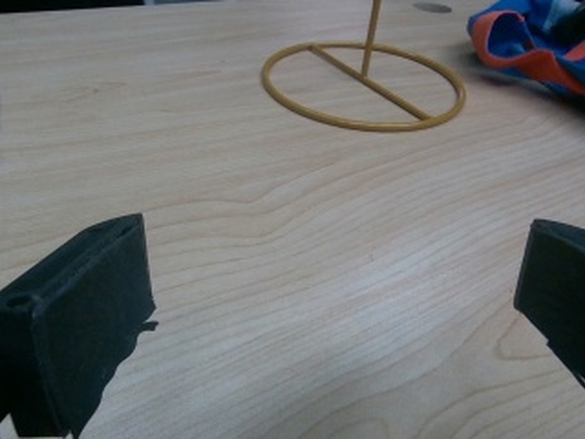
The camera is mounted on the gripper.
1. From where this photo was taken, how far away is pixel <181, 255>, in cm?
17.4 centimeters or so.
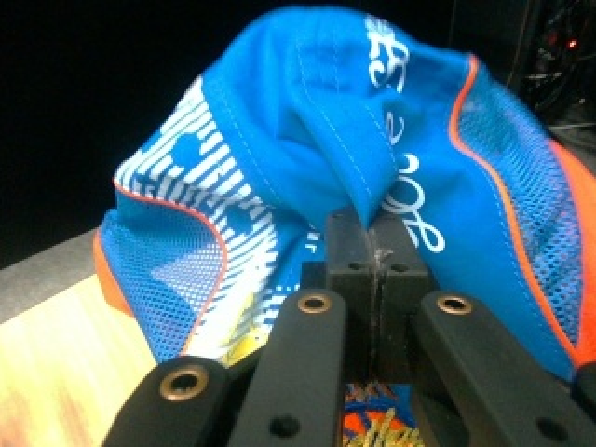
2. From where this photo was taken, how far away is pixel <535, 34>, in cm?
113.8 centimeters or so.
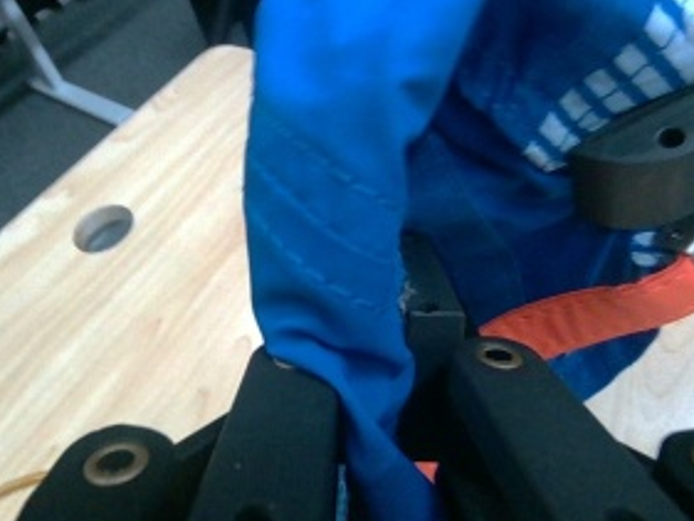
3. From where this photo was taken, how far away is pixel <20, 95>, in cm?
168.5 centimeters or so.
